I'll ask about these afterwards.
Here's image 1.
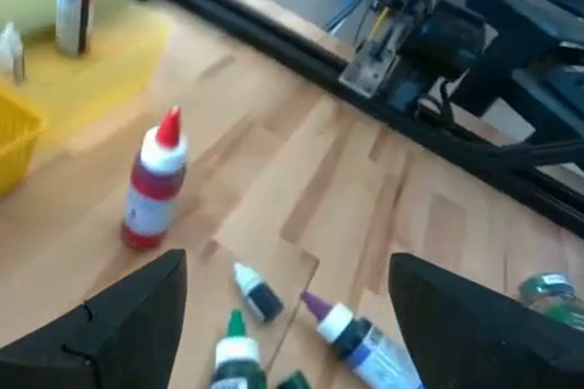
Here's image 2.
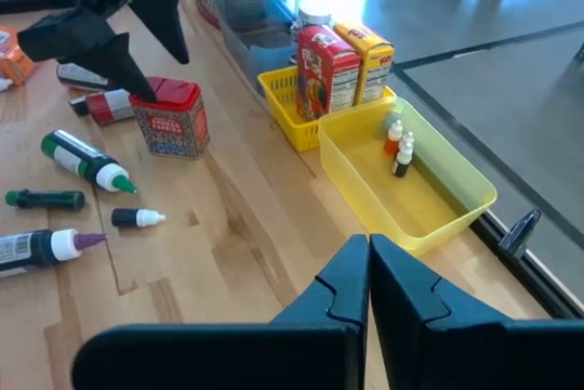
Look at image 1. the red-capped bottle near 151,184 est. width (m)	0.033
